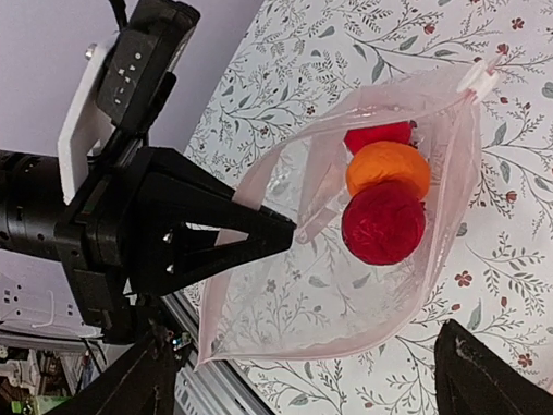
Along the approach axis only, how far from the fingertips to the bag at (305, 303)? A rough figure will do.
Answer:
25 centimetres
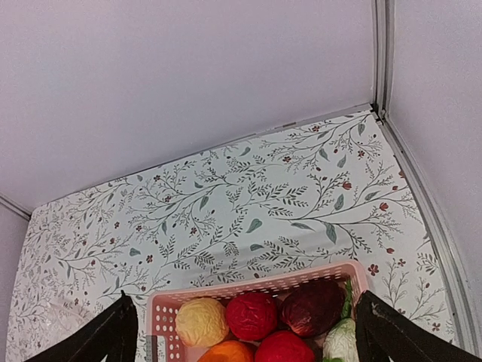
Along the approach axis only, how far from the fingertips to the pink basket at (164, 305)? A rough figure will do.
Answer:
17 centimetres
